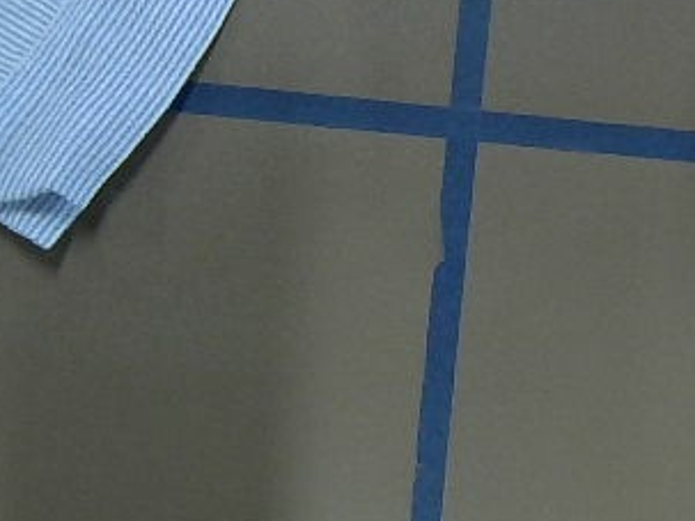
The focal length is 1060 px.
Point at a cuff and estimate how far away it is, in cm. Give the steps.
Location: (129, 35)
Edges: (33, 51), (147, 128)
Size in the image = √((147 − 33)² + (128 − 51)²) = 138 px
True size ≈ 4.3 cm
Depth = focal length × true size / size in the image = 1060 × 4.3 / 138 = 33.0 cm
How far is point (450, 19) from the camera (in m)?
0.34
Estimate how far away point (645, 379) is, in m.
0.34
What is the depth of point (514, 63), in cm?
33.7
